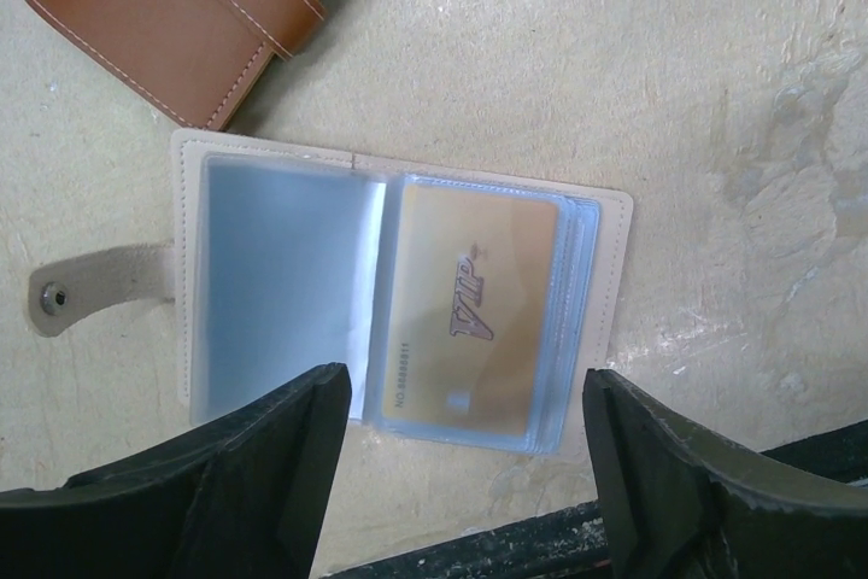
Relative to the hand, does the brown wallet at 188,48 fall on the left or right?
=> left
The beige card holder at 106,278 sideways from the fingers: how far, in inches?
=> left 4.9
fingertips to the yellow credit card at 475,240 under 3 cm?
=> no
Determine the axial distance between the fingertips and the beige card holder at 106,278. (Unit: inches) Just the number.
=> 1.6
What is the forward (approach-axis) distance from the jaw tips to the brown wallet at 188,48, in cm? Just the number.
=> 8.8
